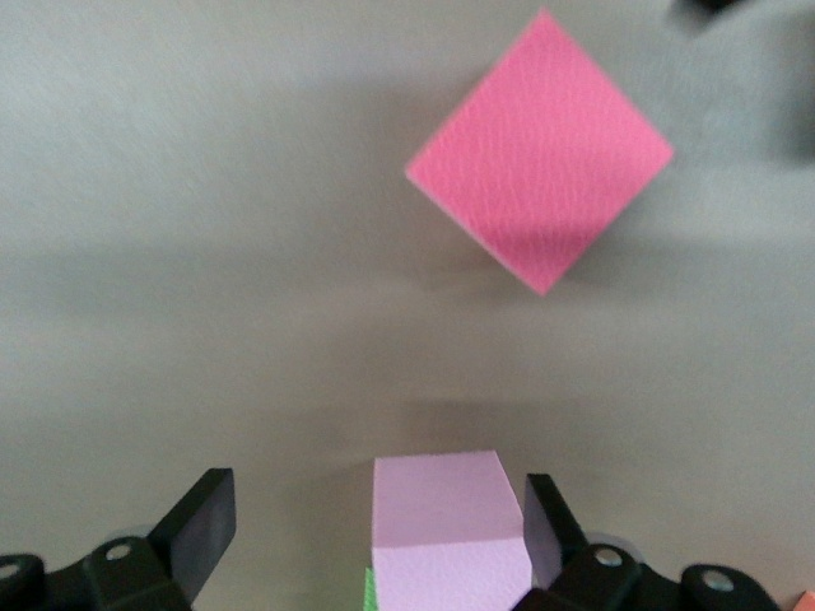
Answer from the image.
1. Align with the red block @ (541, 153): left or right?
With respect to the fingers, the red block @ (541, 153) is located on the right.
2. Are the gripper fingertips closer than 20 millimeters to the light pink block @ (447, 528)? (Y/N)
N
